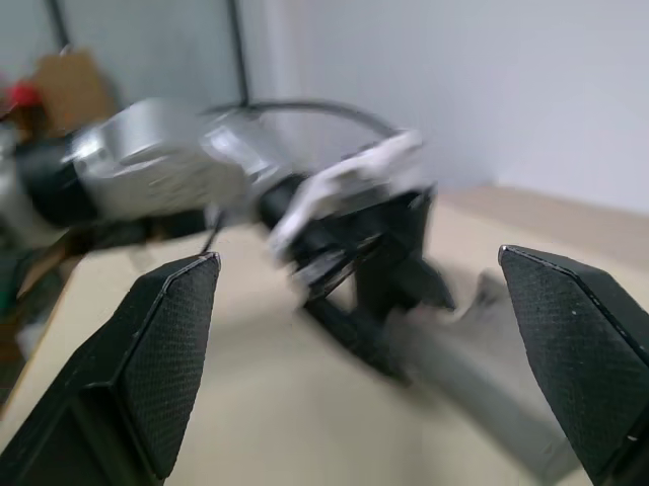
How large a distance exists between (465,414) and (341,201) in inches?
6.04

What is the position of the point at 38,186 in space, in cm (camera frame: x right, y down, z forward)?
(-17.0, -3.2, 24.0)

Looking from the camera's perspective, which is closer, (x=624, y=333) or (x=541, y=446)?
(x=624, y=333)

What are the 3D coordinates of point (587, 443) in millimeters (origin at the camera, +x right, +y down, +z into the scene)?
(47, 36, 69)

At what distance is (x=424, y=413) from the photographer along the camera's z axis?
25.3cm

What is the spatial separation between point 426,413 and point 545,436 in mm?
72

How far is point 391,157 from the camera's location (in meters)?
0.22

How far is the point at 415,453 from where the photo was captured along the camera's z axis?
22.6 cm

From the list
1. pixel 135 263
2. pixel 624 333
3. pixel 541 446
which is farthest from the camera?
pixel 135 263

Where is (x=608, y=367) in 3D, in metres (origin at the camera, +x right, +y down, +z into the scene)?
(0.046, 0.020, 0.064)

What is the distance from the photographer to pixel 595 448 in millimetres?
67

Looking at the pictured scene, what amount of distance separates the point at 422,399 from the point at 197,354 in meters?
0.22

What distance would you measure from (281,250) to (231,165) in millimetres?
66

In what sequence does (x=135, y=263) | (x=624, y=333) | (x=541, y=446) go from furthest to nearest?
(x=135, y=263), (x=541, y=446), (x=624, y=333)

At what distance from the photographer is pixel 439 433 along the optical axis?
238mm

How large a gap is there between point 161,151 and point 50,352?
0.26 metres

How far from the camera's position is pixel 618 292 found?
0.07 m

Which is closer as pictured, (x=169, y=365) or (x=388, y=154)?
(x=169, y=365)

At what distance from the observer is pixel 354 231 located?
9.89 inches

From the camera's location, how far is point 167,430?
0.07 meters

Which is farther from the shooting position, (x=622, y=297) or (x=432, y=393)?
(x=432, y=393)

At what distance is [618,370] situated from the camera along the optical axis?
0.06 meters

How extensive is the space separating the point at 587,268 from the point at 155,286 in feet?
0.26
